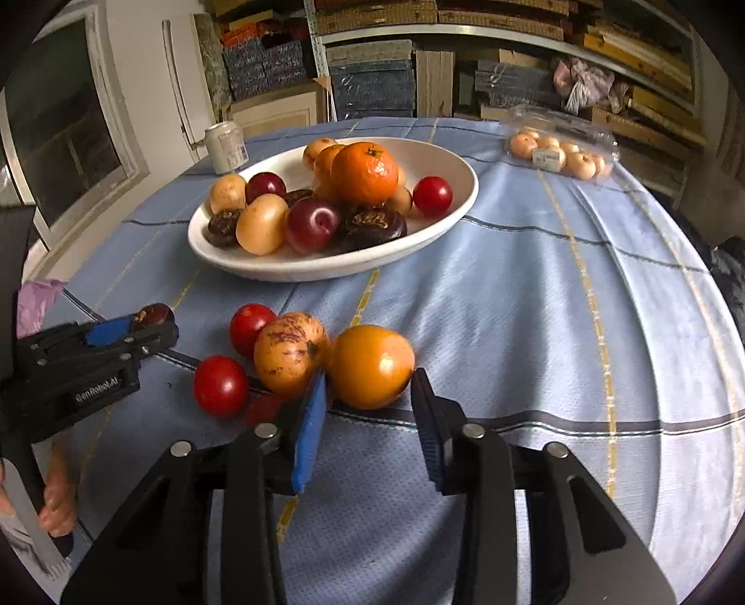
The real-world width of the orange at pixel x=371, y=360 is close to 35mm.
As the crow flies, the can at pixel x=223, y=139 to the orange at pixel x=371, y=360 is 448mm.
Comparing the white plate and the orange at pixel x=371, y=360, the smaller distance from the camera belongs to the orange.
